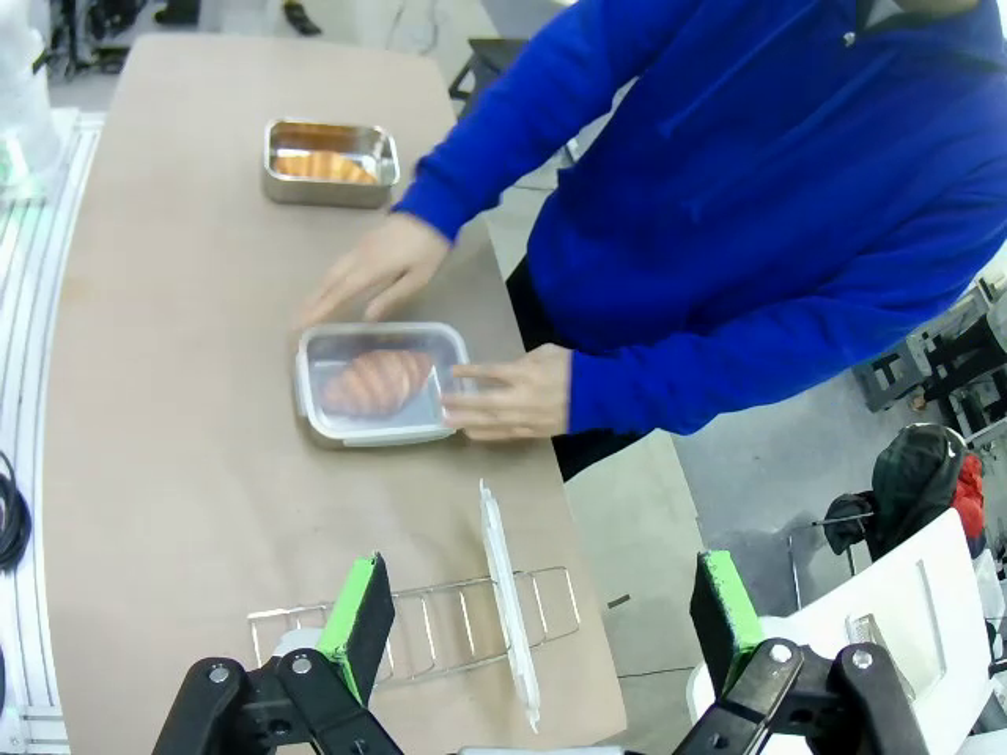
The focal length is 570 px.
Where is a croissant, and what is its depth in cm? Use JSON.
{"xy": [379, 381], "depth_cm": 61.2}
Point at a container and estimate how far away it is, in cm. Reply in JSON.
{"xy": [306, 150], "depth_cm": 76.4}
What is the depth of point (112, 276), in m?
0.563
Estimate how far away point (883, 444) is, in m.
2.841
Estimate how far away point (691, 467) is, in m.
2.057
